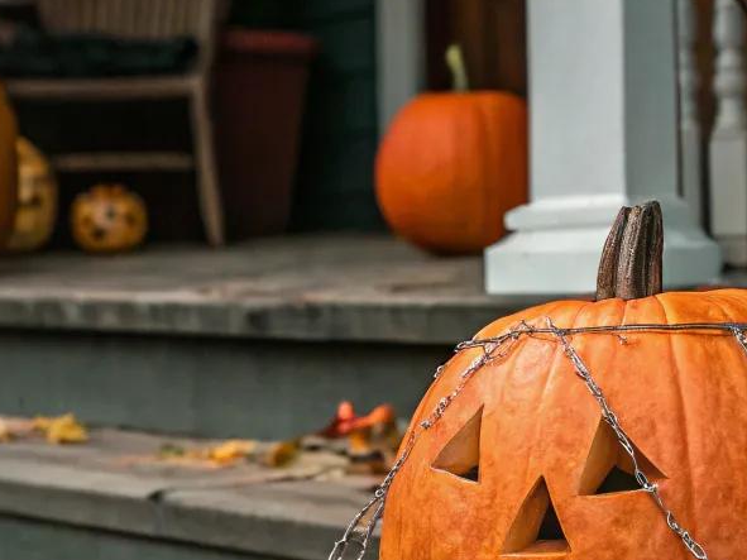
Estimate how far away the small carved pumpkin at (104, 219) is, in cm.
471.1
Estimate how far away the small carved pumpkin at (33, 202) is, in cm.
459.8
